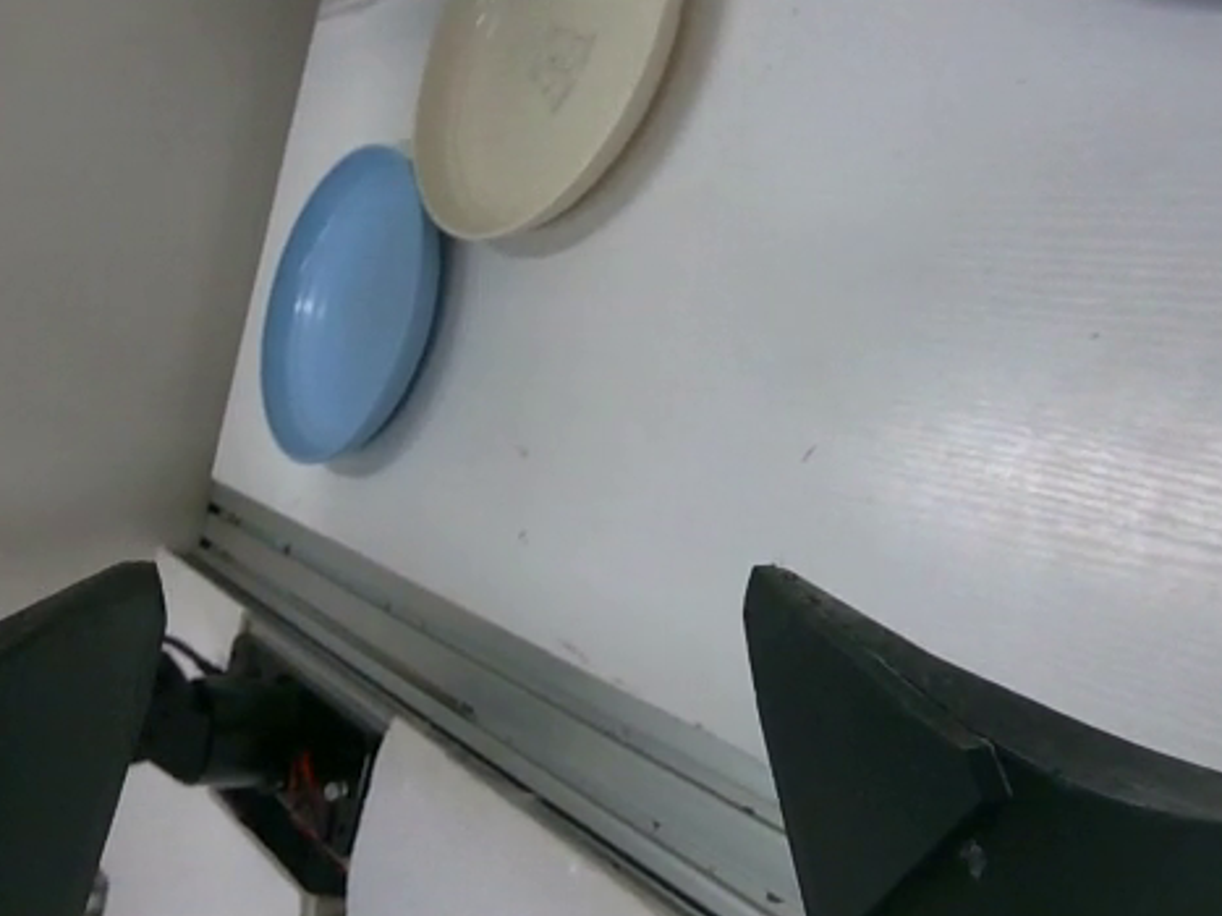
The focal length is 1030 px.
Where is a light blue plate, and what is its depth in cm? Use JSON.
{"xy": [354, 304], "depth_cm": 65.0}
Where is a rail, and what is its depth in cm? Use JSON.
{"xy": [676, 752], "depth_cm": 38.8}
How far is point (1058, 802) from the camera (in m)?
0.068
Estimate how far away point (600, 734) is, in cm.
42.4
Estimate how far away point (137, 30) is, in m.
0.780
